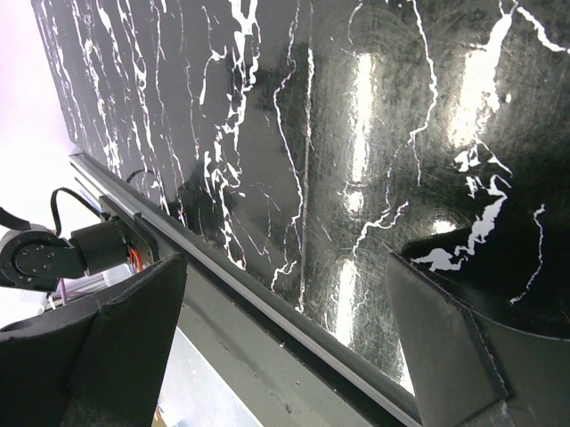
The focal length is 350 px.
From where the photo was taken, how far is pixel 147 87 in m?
0.30

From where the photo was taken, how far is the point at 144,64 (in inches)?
11.26

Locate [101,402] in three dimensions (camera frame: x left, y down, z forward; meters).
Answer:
(0.045, 0.045, 0.083)

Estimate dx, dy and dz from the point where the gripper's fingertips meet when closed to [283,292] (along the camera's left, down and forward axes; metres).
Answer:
(0.001, 0.030, 0.081)

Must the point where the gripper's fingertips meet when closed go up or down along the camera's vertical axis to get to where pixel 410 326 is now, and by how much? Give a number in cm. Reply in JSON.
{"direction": "down", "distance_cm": 1.9}

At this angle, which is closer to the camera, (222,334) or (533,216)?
(533,216)

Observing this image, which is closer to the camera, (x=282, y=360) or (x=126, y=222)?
(x=282, y=360)

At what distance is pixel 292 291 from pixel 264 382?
0.375 feet

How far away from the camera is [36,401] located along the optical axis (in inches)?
2.49

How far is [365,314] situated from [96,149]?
46.2 cm

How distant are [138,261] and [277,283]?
0.28 meters

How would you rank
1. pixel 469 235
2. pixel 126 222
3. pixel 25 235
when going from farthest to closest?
pixel 126 222
pixel 25 235
pixel 469 235

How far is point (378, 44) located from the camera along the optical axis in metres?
0.13

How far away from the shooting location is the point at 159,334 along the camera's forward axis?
119 mm

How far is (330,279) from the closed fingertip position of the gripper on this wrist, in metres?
0.05

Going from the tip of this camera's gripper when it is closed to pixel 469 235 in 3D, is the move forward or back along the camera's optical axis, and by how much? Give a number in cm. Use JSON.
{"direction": "back", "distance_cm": 2.5}

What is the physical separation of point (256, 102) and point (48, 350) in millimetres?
157

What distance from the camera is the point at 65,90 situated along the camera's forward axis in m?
0.52

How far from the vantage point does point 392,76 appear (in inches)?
5.04

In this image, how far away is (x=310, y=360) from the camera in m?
0.24

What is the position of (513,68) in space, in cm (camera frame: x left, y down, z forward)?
(-6.5, -4.3, 10.0)

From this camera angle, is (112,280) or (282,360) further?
(112,280)

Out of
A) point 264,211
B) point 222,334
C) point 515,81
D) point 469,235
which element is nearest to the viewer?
point 515,81

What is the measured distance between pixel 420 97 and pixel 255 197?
12.4cm

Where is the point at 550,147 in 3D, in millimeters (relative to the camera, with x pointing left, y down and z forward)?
(-75, -20, 99)

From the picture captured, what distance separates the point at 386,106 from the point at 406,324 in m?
0.08

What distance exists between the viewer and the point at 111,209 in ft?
1.57
